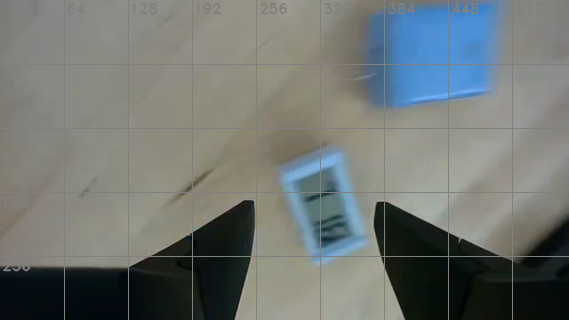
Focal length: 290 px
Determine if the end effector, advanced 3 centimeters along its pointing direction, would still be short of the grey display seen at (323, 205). yes
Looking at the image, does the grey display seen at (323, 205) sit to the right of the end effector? yes
